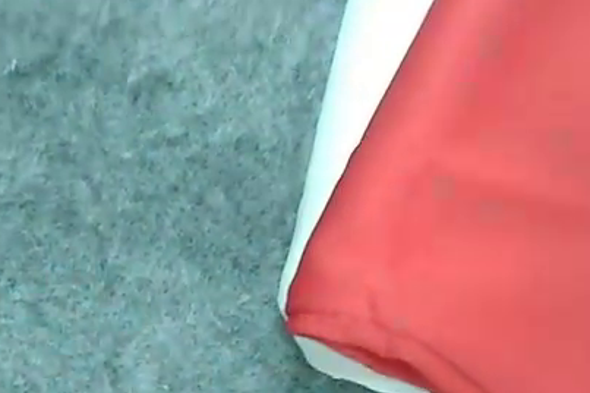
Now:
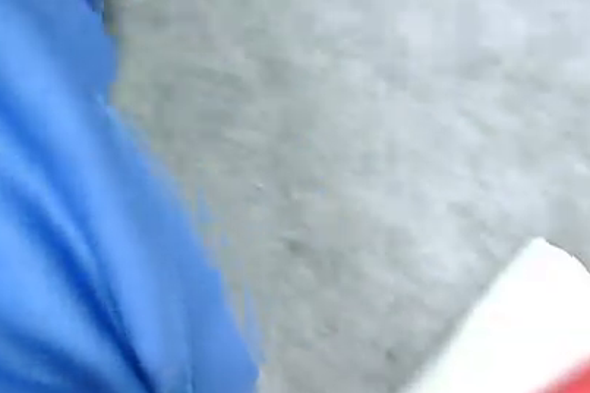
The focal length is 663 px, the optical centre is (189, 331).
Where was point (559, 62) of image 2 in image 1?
out of view
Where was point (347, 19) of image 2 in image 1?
out of view
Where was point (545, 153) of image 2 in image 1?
out of view
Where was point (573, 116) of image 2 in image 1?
out of view
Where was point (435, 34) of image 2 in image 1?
out of view
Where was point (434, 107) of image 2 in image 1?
out of view
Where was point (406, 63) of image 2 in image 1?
out of view
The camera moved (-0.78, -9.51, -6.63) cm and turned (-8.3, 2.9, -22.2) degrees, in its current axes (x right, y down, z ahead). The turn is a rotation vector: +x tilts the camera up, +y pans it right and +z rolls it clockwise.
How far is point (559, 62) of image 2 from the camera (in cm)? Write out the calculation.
In image 1: out of view, so can't triangulate
Estimated depth ≈ 17.2 cm
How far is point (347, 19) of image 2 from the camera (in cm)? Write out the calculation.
In image 1: out of view, so can't triangulate
Estimated depth ≈ 16.7 cm
